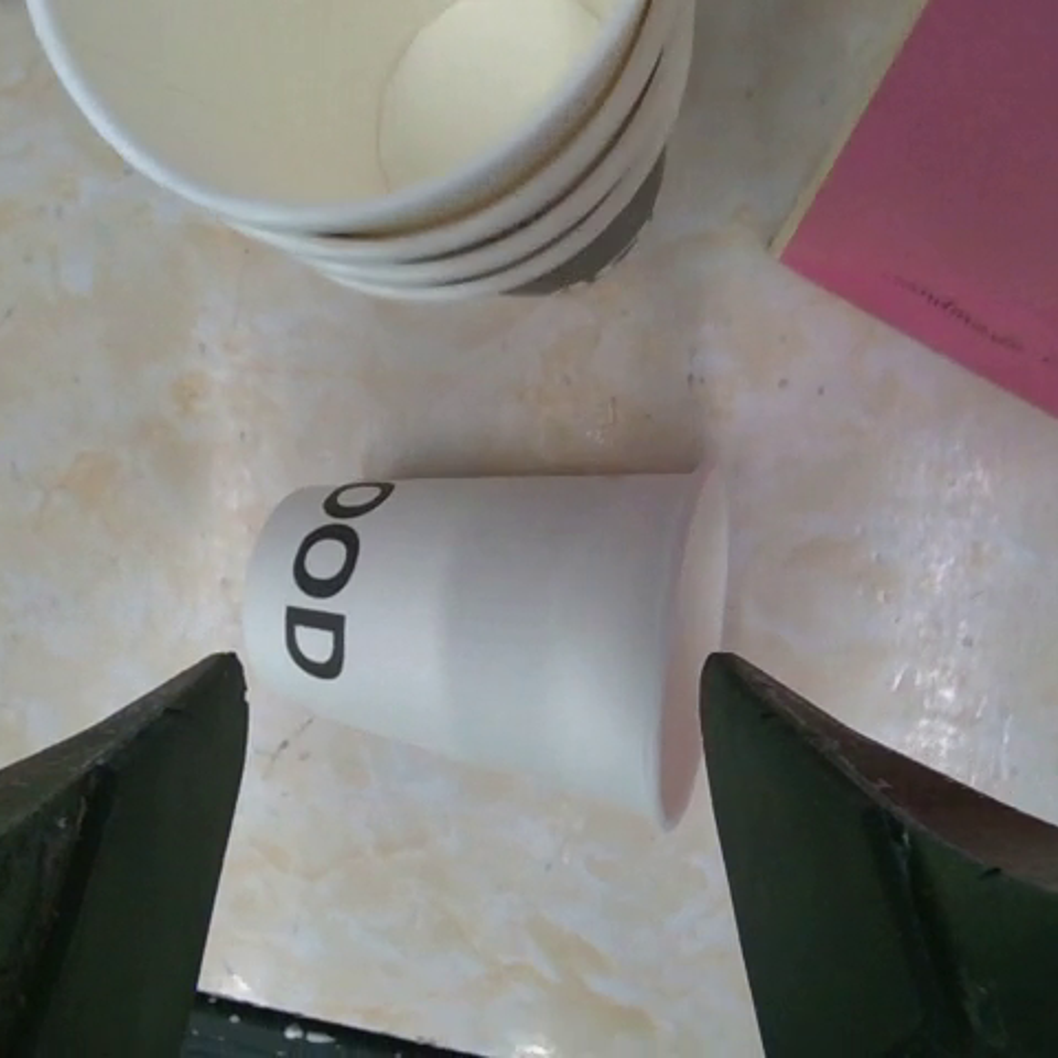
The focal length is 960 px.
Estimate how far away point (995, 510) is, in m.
0.255
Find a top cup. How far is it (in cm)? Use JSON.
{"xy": [325, 115], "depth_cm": 20.6}
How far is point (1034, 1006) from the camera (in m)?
0.059
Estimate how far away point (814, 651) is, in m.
0.270
